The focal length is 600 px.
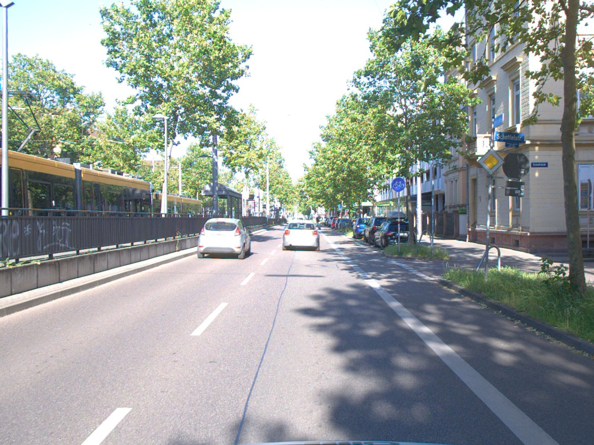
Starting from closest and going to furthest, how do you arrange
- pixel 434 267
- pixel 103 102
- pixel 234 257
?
pixel 434 267 → pixel 234 257 → pixel 103 102

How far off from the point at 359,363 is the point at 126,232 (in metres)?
12.2

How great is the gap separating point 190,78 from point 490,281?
15.5m

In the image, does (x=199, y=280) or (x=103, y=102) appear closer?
(x=199, y=280)

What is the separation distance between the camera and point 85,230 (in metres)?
14.2

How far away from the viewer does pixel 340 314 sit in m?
9.70

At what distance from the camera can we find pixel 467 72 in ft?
29.2

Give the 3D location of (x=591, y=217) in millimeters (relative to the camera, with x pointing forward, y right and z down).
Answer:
(25628, 12850, -196)

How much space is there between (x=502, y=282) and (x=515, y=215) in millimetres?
17986

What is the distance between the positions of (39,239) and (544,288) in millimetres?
9314

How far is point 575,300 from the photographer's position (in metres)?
9.29

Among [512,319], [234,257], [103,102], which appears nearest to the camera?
[512,319]

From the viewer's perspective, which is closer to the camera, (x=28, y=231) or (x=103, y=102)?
(x=28, y=231)

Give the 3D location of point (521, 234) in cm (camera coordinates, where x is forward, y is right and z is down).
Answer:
(2691, 1020, 51)

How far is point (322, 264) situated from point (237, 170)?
1650 inches

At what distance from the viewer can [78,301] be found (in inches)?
421

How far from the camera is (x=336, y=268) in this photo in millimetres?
18090

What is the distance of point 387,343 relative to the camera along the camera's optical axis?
747 centimetres

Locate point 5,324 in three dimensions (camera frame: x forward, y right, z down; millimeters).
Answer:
(8502, -4043, 1351)

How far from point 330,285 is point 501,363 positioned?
291 inches

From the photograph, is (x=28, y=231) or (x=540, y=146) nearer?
(x=28, y=231)

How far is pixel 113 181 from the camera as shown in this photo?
91.9ft

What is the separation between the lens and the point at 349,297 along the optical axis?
38.6ft
